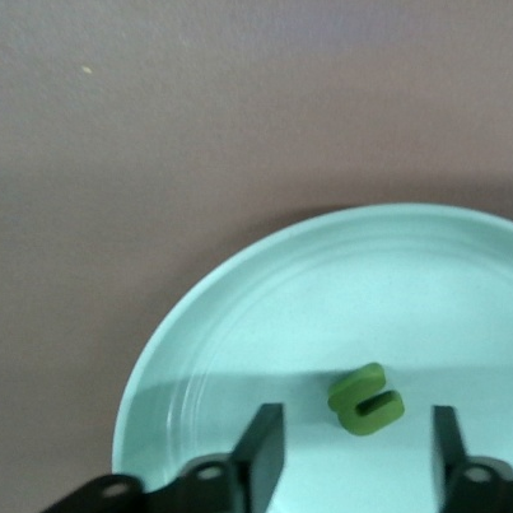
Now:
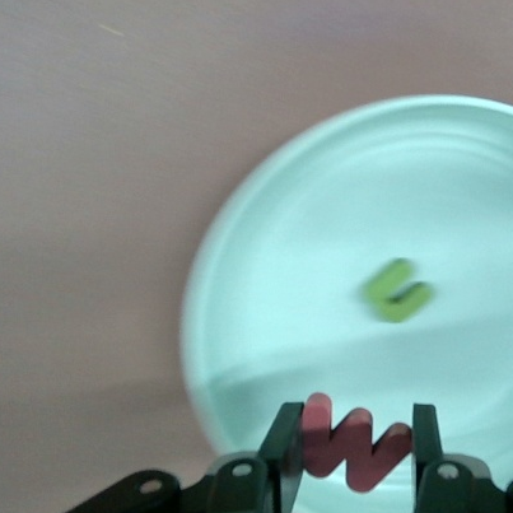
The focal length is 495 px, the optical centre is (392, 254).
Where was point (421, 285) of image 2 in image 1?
[396, 397]
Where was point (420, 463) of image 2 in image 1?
on the gripper
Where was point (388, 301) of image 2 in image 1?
[355, 410]
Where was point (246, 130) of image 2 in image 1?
[216, 199]
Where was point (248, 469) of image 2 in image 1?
on the gripper
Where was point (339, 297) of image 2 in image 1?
[298, 398]
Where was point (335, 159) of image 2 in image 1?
[313, 249]
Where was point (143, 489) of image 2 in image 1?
on the gripper
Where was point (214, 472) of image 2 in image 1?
on the gripper
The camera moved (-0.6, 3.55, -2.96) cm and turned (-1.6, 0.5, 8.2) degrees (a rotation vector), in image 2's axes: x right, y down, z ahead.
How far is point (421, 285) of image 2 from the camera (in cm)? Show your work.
In image 1: (396, 397)
Lens distortion: small
Without the rotation = (396, 397) rotated by (1.6, -0.5, -8.2) degrees = (411, 380)
Shift in y = 380 - 285 = 95 px
Pixels from centre = 380 - 254 = 126 px
Depth = (focal length * move down - pixels from centre * move ahead) / shift = (495 * 3.55 - 126 * (-2.96)) / 95 = (1757.25 - (-372.96)) / 95 = 2130.21 / 95 = 22.4 cm
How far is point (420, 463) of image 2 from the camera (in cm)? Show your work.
In image 1: it moves with the camera, so can't triangulate
Depth by eye ~ 12.3 cm
